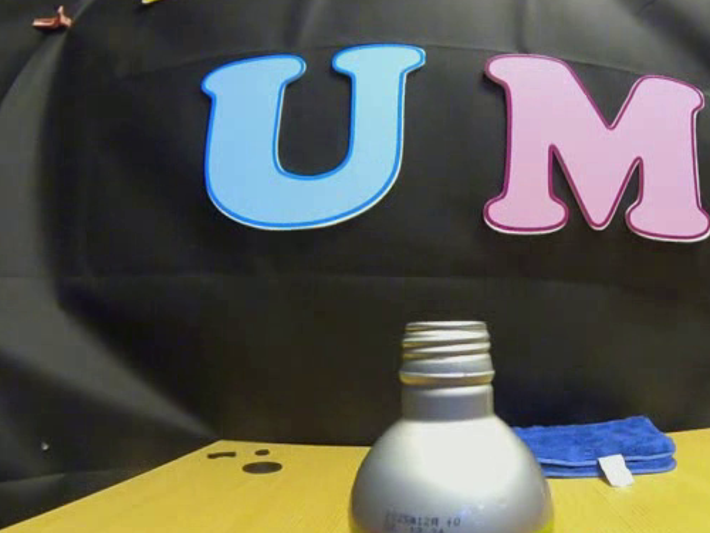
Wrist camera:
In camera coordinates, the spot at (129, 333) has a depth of 63 centimetres.
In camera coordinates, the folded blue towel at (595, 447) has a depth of 44 centimetres.
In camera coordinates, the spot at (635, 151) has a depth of 53 centimetres.
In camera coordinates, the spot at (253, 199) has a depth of 61 centimetres.
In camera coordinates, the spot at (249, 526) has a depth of 34 centimetres.
